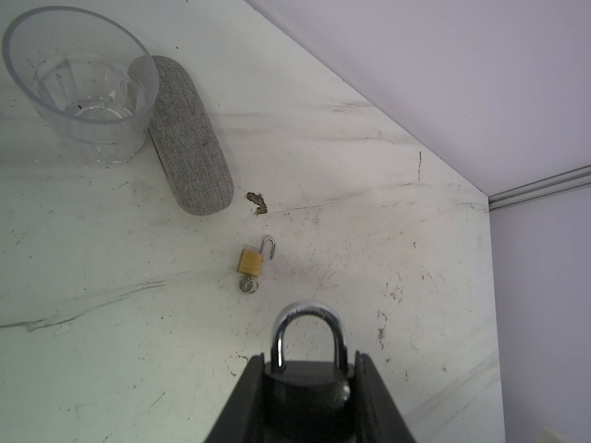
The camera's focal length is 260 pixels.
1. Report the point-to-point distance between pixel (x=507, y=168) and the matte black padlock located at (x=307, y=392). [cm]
about 73.2 centimetres
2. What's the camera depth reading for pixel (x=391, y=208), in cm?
about 46.0 centimetres
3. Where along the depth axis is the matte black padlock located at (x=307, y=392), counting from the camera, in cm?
about 7.7 centimetres
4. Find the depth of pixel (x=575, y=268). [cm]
about 51.9 centimetres
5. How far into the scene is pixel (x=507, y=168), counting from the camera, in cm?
about 59.2 centimetres
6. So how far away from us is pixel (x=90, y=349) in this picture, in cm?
about 22.9 centimetres
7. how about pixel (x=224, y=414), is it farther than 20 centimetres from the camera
no
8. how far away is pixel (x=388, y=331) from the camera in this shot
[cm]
about 39.2 centimetres
